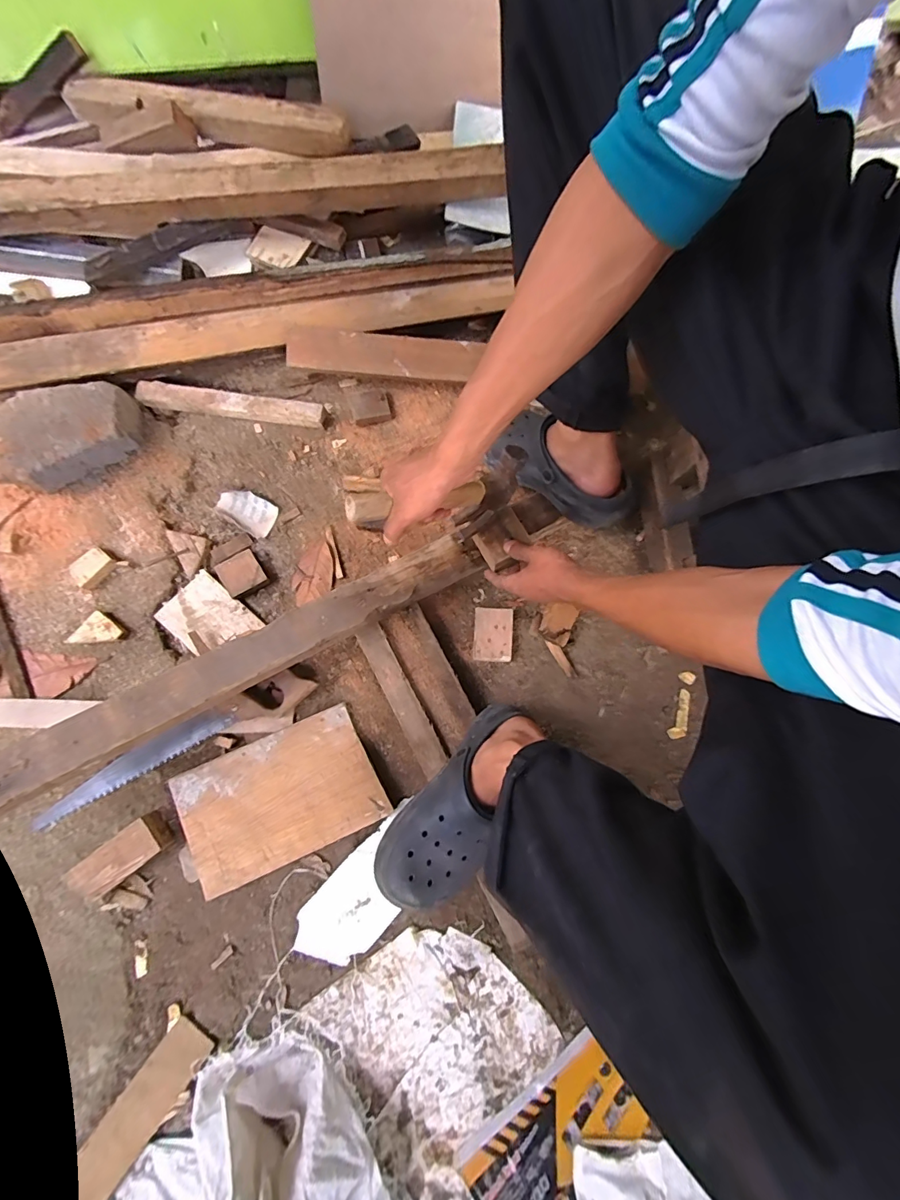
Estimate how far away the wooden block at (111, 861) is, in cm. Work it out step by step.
Endpoints: (74, 893), (166, 820)
Physical size ~ 15.7 cm
Size in pixels = sqrt((166 - 74)**2 + (893 - 820)**2) = 117 px
Focal length ~ 450 px
Distance from the camera = focal length * physical size / size in pixels = 450 * 15.7 / 117 = 60.4 cm
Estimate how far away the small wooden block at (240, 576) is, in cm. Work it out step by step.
Endpoints: (220, 584), (259, 561)
Physical size ~ 6.9 cm
Size in pixels = sqrt((259 - 220)**2 + (584 - 561)**2) = 45 px
Distance from the camera = focal length * physical size / size in pixels = 450 * 6.9 / 45 = 69.0 cm
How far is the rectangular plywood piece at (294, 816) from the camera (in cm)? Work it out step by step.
Endpoints: (186, 843), (370, 760)
Physical size ~ 28.7 cm
Size in pixels = sqrt((370 - 186)**2 + (843 - 760)**2) = 202 px
Distance from the camera = focal length * physical size / size in pixels = 450 * 28.7 / 202 = 63.9 cm
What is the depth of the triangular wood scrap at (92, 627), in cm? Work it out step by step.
Endpoints: (65, 639), (126, 634)
Physical size ~ 9.2 cm
Size in pixels = sqrt((126 - 65)**2 + (639 - 634)**2) = 61 px
Distance from the camera = focal length * physical size / size in pixels = 450 * 9.2 / 61 = 67.9 cm
